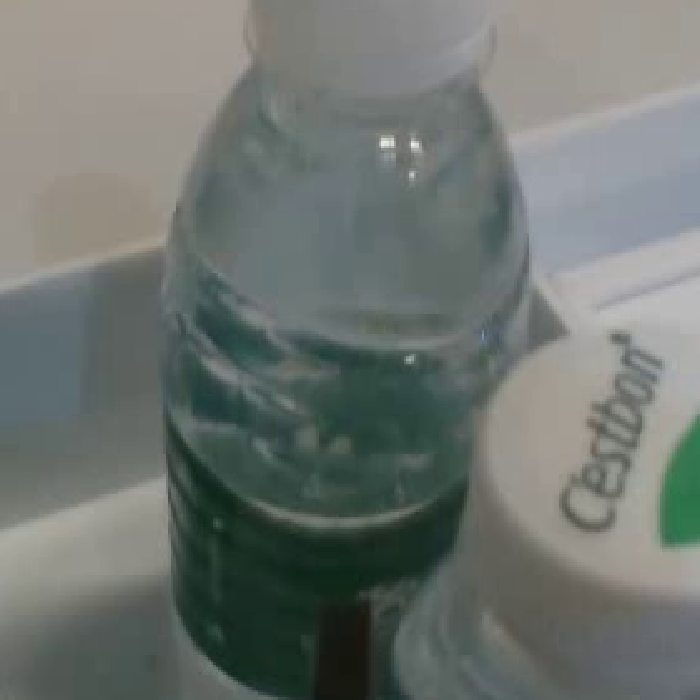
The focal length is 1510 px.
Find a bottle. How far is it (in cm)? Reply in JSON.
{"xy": [347, 249], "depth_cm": 20.7}
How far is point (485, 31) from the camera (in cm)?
19.1
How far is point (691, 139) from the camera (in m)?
0.349
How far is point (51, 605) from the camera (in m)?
0.334
